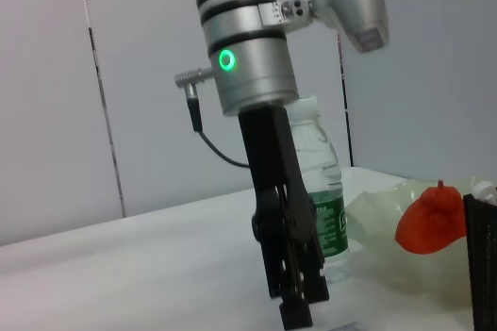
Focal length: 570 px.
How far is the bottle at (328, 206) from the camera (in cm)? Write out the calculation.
True size ~ 17.9 cm
Opposite edges: (304, 98), (345, 278)
Size in the image = sqrt((345 - 304)**2 + (278 - 98)**2) = 185 px
Depth = focal length * true size / size in the image = 570 * 17.9 / 185 = 55.2 cm
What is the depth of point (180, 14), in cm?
90.1
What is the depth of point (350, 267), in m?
0.584
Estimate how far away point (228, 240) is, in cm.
71.1
